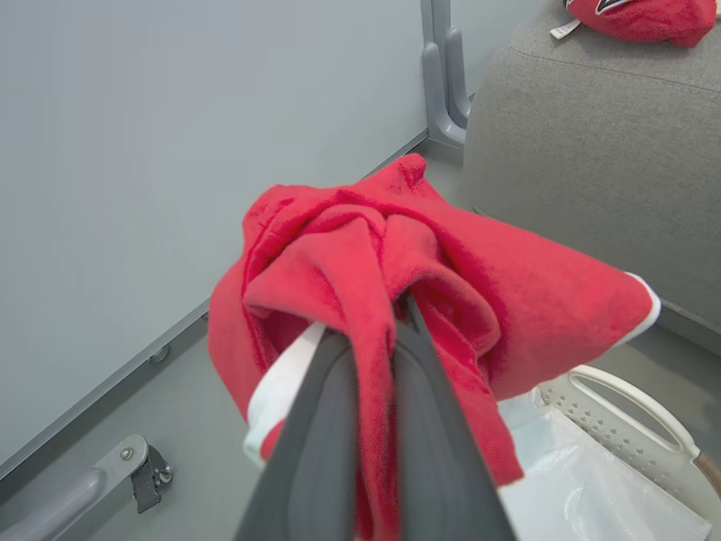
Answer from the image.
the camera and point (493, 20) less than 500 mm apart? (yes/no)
No
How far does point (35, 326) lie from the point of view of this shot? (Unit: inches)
16.3 in
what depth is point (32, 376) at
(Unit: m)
0.439 m
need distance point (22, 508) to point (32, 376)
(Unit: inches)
9.1 in
